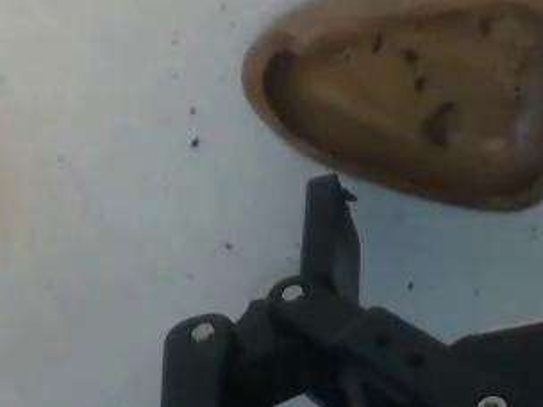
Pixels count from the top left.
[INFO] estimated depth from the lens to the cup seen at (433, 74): 30.3 cm
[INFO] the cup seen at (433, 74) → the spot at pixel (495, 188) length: 3.9 cm
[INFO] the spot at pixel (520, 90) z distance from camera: 29.9 cm
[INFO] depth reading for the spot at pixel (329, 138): 32.0 cm
